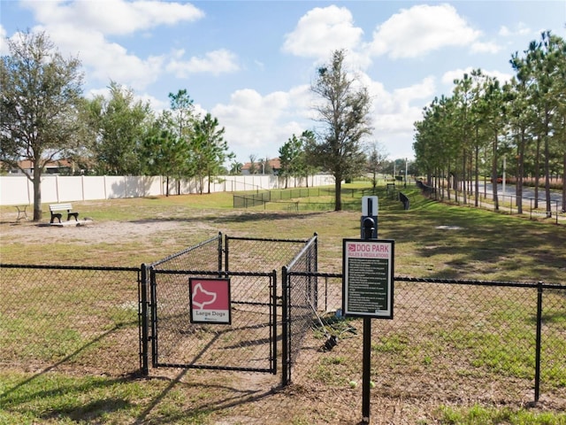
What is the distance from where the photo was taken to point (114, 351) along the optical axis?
575 centimetres

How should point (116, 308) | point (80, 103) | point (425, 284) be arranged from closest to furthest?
point (116, 308), point (425, 284), point (80, 103)

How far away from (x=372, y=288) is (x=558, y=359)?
3108 mm

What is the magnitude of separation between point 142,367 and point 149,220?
19.9 m

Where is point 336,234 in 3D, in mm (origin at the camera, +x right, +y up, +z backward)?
(2253, -912, -18609)

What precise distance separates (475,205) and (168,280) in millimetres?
31129

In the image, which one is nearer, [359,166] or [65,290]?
[65,290]

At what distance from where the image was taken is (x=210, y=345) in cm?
599

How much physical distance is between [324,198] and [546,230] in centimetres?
3439

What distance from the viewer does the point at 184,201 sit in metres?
43.7

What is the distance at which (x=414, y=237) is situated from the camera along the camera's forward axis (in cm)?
1727

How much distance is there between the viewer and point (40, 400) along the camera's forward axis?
440cm

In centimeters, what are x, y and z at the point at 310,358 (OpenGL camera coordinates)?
(35, -183, -557)

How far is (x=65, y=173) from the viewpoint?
56594mm

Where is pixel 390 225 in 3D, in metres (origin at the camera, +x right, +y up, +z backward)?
(5.33, -0.64, -21.91)

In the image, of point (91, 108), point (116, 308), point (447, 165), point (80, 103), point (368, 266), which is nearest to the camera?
point (368, 266)

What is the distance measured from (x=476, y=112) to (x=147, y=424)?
99.2ft

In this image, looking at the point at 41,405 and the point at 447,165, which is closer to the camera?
the point at 41,405

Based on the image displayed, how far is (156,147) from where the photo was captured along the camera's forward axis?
46.1 meters

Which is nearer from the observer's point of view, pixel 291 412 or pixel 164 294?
pixel 291 412

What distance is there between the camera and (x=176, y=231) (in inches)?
746

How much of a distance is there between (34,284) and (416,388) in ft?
26.2

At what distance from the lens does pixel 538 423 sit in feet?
12.9
